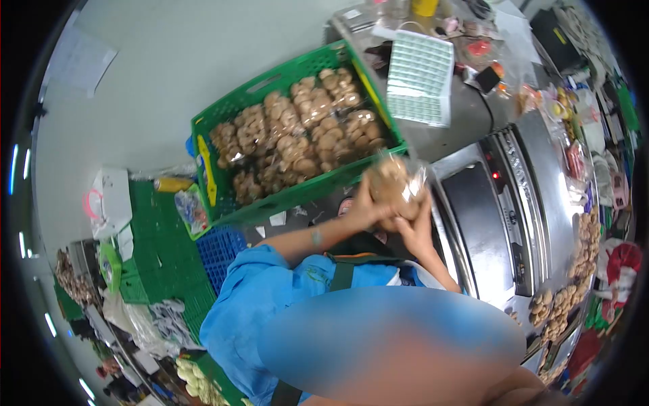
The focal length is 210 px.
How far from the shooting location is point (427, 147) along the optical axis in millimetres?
556

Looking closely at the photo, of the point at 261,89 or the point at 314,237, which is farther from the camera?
the point at 261,89

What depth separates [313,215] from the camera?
1.470 meters

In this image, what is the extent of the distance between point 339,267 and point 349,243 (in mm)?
275

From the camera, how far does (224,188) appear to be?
712 millimetres

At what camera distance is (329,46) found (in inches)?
20.56

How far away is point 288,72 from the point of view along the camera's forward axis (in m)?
0.594

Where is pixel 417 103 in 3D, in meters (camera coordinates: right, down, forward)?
(0.257, -0.278, 0.539)

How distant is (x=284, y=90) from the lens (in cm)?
68.1

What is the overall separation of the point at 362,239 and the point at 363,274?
1.025 ft

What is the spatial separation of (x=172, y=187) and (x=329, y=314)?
1.566 meters

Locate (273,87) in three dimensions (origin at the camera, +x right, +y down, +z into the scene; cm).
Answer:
(-20.7, -39.0, 65.2)

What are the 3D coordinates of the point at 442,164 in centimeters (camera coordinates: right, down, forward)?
(27.6, -8.1, 46.1)

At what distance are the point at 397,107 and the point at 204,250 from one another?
5.667 ft

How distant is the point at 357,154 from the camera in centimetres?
58.3

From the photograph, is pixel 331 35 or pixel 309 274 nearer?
pixel 309 274

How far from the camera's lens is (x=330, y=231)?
0.380 meters

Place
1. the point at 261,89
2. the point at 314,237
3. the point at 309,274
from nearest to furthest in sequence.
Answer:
1. the point at 309,274
2. the point at 314,237
3. the point at 261,89

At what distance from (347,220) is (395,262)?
12.0 centimetres

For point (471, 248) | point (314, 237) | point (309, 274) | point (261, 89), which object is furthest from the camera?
point (261, 89)

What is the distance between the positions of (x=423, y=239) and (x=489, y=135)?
12.46 inches

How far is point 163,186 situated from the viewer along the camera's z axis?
1.126 m

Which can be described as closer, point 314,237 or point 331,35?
point 314,237
